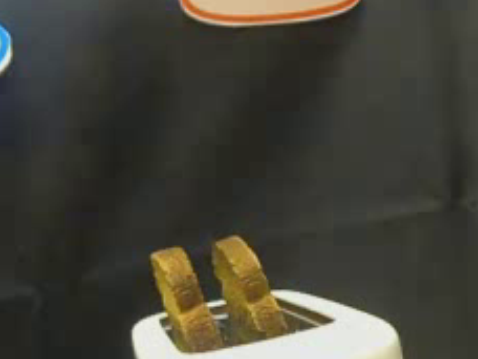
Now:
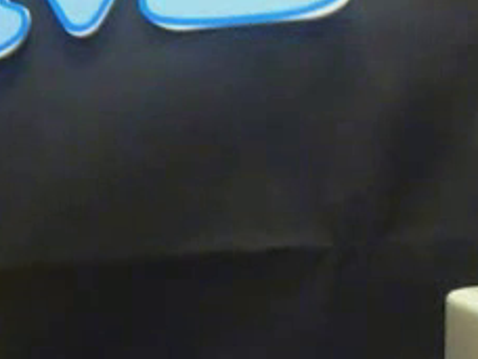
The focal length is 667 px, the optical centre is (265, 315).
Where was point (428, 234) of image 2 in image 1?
[118, 267]
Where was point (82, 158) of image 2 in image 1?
out of view
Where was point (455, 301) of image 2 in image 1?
[136, 334]
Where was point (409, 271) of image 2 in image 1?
[106, 305]
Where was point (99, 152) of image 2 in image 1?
out of view
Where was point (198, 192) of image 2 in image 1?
out of view
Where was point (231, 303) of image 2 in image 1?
out of view
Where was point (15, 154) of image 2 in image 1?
out of view
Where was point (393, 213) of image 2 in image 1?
[79, 253]
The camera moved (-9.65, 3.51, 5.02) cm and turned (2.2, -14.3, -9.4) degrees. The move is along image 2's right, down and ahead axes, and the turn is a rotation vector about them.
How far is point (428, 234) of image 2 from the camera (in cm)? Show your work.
In image 1: (118, 267)
Lens distortion: too large to triangulate
Depth by eye ≈ 45.9 cm
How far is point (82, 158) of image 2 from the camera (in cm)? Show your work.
In image 1: out of view, so can't triangulate
Depth by eye ≈ 45.2 cm
